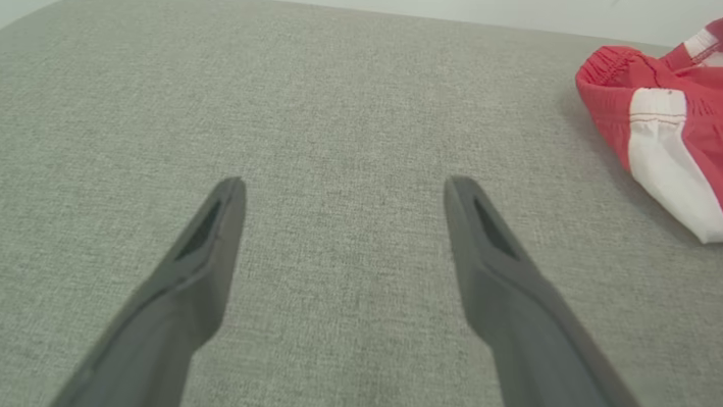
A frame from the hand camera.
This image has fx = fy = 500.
(1) Order the point at x=275, y=373 and the point at x=646, y=317 by distance to the camera: which is closest? Tell me briefly.
Solution: The closer one is the point at x=275, y=373.
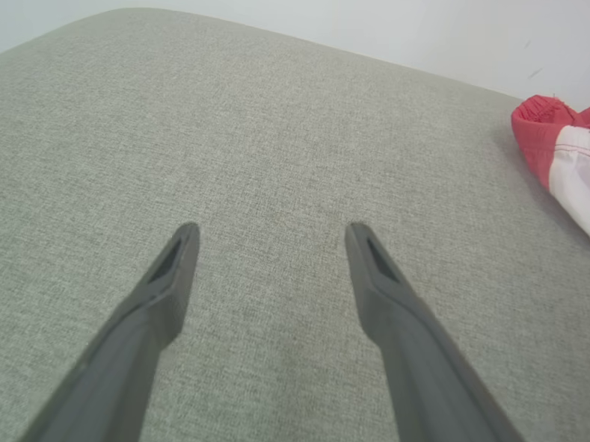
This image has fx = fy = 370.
(2) Order the point at x=261, y=119 and the point at x=489, y=254 by distance to the camera: which is closest? Tell me briefly.
Solution: The closer one is the point at x=489, y=254.
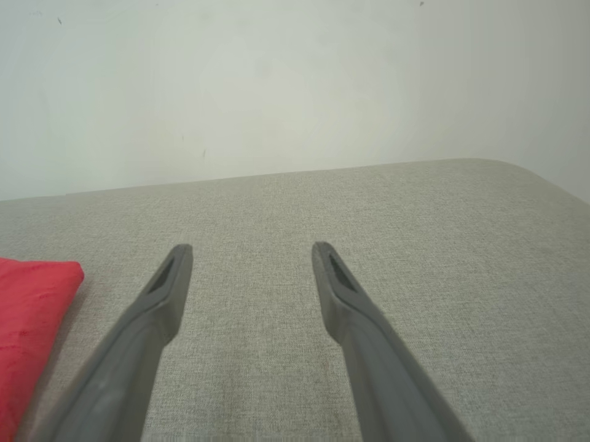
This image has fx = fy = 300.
(3) Order the point at x=148, y=110 and the point at x=75, y=335 by distance to the camera: which is closest? Tell me briefly.
Solution: The closer one is the point at x=75, y=335.
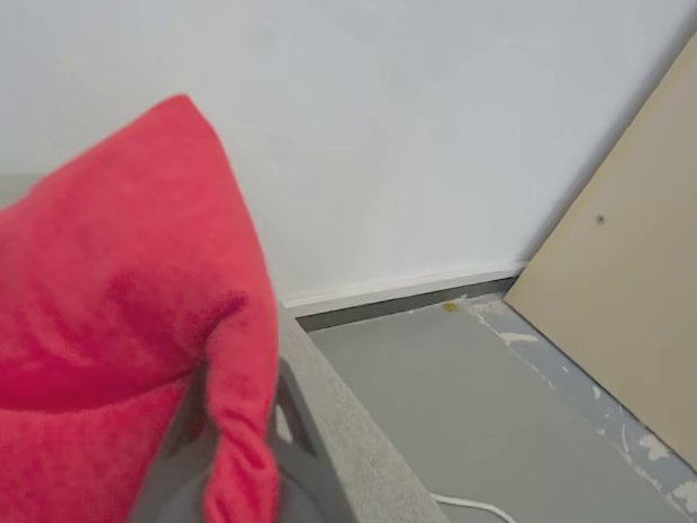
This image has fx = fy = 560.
(4) Order the point at x=259, y=199 and the point at x=428, y=203 by distance to the camera: which is closest? Tell me briefly.
Solution: The closer one is the point at x=259, y=199.
